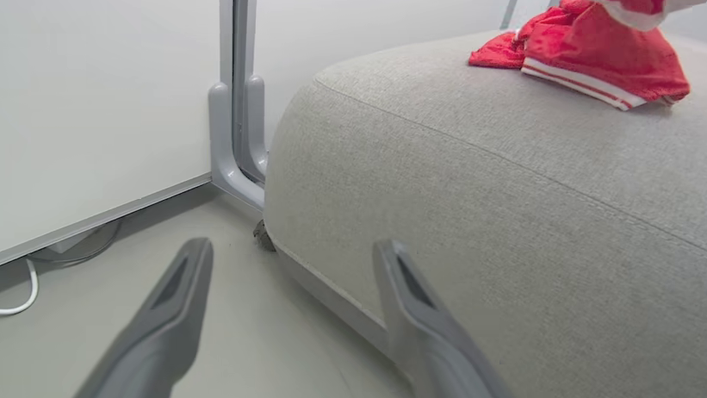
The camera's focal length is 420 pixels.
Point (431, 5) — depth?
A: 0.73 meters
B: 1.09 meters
B
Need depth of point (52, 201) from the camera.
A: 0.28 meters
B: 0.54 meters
B
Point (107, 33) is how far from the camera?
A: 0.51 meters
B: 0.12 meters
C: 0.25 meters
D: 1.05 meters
A
